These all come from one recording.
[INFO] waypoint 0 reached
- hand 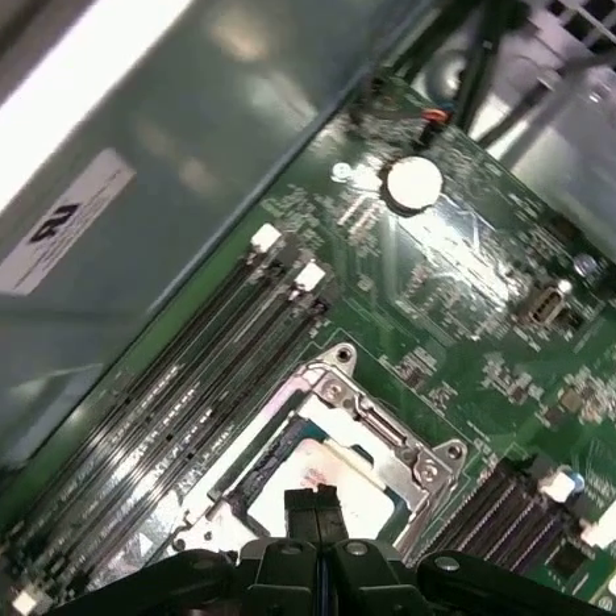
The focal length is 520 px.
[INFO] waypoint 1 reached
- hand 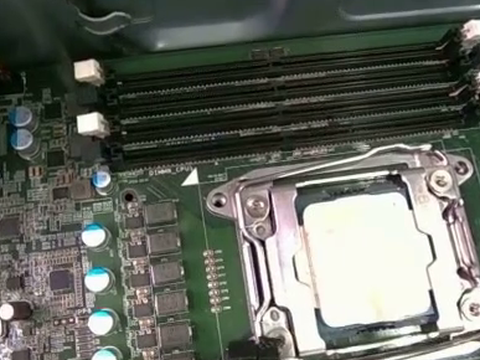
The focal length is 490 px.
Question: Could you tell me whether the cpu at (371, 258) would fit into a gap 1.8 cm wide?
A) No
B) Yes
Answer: A) No

